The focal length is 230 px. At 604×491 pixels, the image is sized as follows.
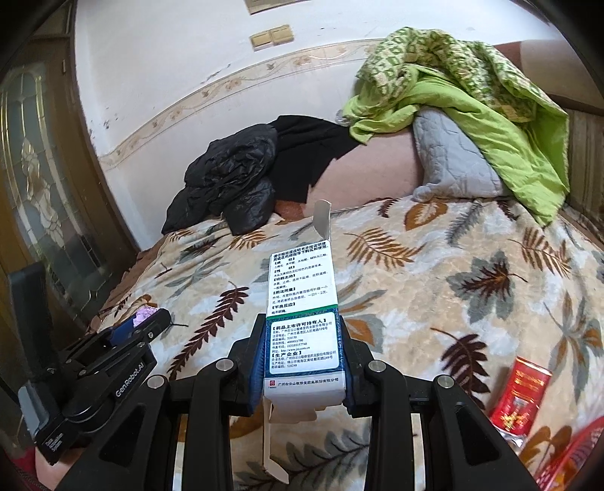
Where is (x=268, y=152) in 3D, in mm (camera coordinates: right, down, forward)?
(-89, -331, 653)

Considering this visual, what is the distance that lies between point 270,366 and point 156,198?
1.232 metres

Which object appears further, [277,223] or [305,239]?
[277,223]

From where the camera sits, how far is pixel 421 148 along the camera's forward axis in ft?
1.779

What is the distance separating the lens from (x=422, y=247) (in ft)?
1.264

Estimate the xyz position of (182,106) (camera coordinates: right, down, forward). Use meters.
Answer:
(-0.516, -0.692, 0.772)

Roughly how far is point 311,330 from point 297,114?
94.2 cm

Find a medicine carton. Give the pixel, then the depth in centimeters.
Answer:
(304, 320), 9.7 centimeters

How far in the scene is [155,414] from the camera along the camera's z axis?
47 mm

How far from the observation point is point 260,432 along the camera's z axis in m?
0.195

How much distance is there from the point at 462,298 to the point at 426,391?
0.270m

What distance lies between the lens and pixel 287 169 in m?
0.673

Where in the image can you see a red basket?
[570, 457]

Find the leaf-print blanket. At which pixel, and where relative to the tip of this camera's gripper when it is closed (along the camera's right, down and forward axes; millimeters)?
[433, 271], offset (215, -20, 194)

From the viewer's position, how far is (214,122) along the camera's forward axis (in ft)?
2.697

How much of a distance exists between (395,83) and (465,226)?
0.488 metres

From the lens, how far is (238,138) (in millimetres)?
686

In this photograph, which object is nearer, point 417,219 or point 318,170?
point 417,219

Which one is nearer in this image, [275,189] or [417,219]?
[417,219]

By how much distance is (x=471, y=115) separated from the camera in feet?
1.313
